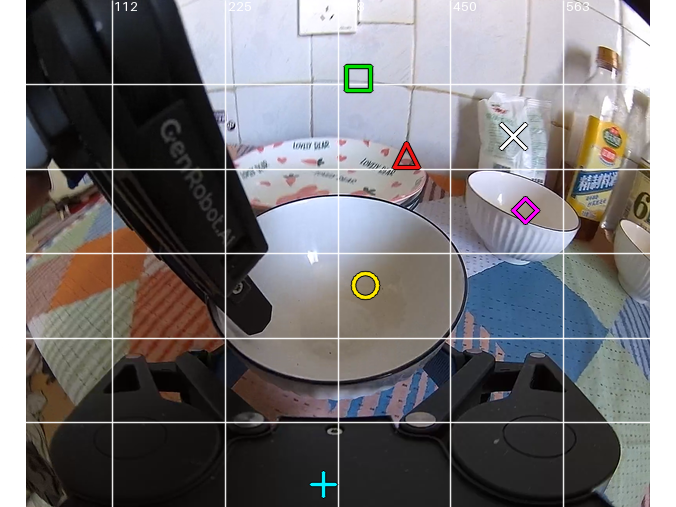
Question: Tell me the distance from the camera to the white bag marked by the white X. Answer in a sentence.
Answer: The white bag marked by the white X is at a depth of 27.5 centimeters.

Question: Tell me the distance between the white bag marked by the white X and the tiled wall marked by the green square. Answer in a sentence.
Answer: A string stretched from the white bag marked by the white X to the tiled wall marked by the green square would measure 22.7 centimeters.

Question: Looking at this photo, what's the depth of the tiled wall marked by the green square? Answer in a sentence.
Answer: From the viewpoint of this photo, the tiled wall marked by the green square is 34.6 centimeters away.

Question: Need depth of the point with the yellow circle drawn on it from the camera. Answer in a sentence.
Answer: The point with the yellow circle drawn on it appears at a camera distance of 15.4 centimeters.

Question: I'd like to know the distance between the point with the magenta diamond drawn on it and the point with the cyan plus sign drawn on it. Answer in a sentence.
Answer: The distance from the point with the magenta diamond drawn on it to the point with the cyan plus sign drawn on it is 31.4 centimeters.

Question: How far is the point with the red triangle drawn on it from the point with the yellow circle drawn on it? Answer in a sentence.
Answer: Taking depth into account, the point with the red triangle drawn on it and the point with the yellow circle drawn on it are 20.7 centimeters apart.

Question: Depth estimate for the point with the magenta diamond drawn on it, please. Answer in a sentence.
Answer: Judging by eye, the point with the magenta diamond drawn on it is 25.7 centimeters from the camera.

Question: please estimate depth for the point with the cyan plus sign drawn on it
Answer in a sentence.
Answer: The picture puts the point with the cyan plus sign drawn on it at a depth of 4.1 centimeters.

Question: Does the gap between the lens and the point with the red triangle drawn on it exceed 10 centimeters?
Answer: Yes

